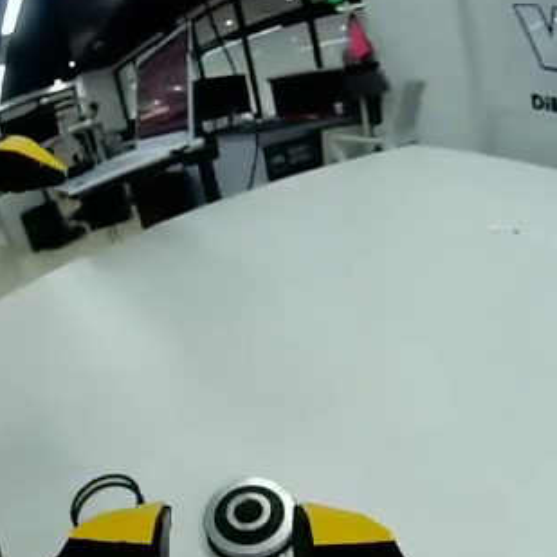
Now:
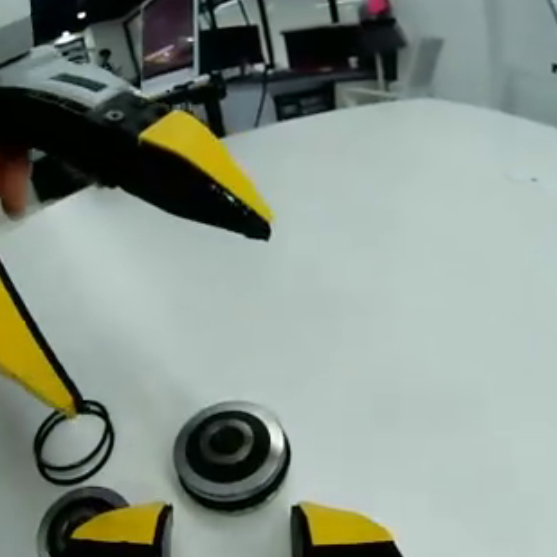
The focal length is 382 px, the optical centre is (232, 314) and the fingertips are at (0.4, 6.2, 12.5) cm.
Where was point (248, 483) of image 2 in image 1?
[266, 544]
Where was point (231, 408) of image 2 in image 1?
[251, 483]
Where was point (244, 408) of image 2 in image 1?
[261, 482]
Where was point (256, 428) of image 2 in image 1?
[273, 500]
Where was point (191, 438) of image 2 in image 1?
[219, 508]
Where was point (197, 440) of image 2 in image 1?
[223, 510]
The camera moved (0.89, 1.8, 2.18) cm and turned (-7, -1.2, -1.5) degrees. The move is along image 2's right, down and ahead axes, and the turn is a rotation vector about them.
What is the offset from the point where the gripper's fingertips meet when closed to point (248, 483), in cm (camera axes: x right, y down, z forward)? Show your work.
Match in image 1: (266, 544)
Lens distortion: too large to triangulate
Depth ~ 11.7 cm
Right of the camera ~ 0.5 cm
Down from the camera ~ 5.5 cm
Offset = (right, down, depth) - fingertips = (0.5, 5.5, 11.7) - (0.4, 6.2, 12.5) = (0.1, -0.7, -0.8) cm
Would the fingertips close on that exact spot? yes
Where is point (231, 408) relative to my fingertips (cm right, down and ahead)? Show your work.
Match in image 1: (251, 483)
Lens distortion: too large to triangulate
Depth ~ 14.3 cm
Right of the camera = (x - centre x) * depth / focal length = (231 - 232) * 14.3 / 382 = 0.0 cm
Down from the camera = (y - centre y) * depth / focal length = (408 - 314) * 14.3 / 382 = 3.5 cm
Offset = (right, down, depth) - fingertips = (0.0, 3.5, 14.3) - (0.4, 6.2, 12.5) = (-0.4, -2.7, 1.8) cm
Would the fingertips close on that exact spot? no
